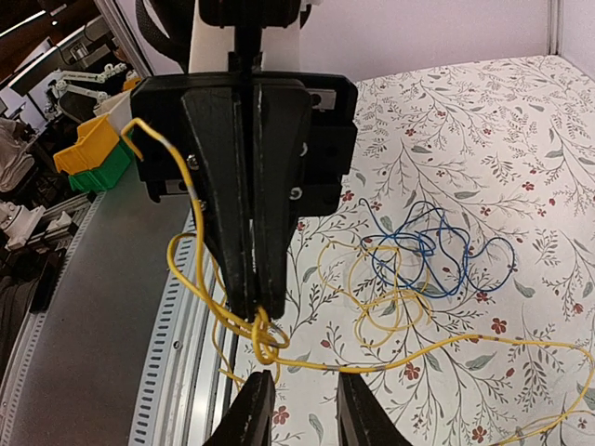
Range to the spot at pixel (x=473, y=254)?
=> ~12.2 in
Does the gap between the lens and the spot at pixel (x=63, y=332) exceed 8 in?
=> Yes
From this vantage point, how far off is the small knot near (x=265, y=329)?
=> ~3.1 in
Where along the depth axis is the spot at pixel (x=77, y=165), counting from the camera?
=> ~25.1 in
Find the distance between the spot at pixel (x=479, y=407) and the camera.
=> ~8.3 in
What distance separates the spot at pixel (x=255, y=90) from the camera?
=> ~4.3 in
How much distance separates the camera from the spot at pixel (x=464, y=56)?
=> ~24.4 in
